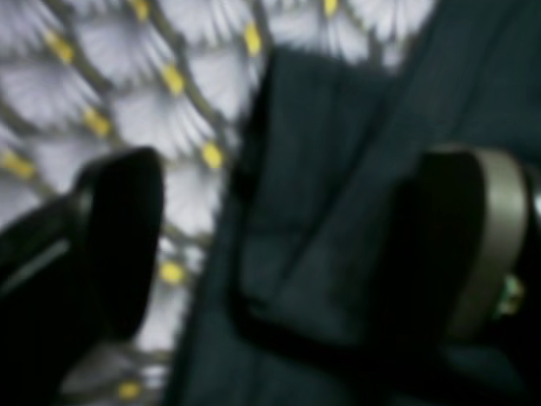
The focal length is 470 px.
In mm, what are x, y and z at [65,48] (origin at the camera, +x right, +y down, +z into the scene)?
(-63, -48, 149)

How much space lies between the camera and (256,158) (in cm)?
14.9

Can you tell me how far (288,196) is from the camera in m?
0.148

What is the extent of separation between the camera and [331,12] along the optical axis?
0.149m

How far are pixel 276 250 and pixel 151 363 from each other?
5.3 centimetres

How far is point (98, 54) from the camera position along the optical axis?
0.149 metres

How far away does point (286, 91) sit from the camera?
14.7cm

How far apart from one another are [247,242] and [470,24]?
9.9cm

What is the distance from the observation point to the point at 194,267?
5.91 inches

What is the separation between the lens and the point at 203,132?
0.149 meters

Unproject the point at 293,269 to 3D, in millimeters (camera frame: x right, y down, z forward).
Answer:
(7, 21, 147)

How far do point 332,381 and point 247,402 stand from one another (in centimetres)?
2.8

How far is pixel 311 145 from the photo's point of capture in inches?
5.81

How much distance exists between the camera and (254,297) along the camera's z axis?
0.147 metres

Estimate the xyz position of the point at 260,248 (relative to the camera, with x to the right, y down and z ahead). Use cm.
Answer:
(-0.3, 1.4, 14.8)

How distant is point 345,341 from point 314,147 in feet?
0.201

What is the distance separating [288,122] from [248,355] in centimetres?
7.5

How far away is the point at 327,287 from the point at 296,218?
0.078 ft
